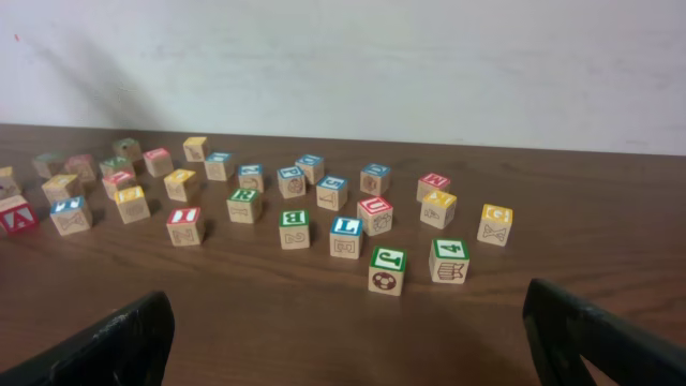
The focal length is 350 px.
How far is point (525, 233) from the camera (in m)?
0.394
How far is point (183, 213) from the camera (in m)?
0.377
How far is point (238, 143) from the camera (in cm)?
61.6
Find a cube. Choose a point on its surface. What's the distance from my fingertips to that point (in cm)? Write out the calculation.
Where the fingertips would meet: at (338, 319), depth ≈ 9.5 cm
Cube: at (389, 258), depth ≈ 31.5 cm
Ahead = object depth - fingertip depth = 31.5 - 9.5 = 22.0 cm
Right of the fingertips ≈ 4.6 cm
Down from the fingertips ≈ 2.6 cm
Total distance = √(ahead² + right² + down²) = √(22.0² + 4.6² + 2.6²) = 22.6 cm
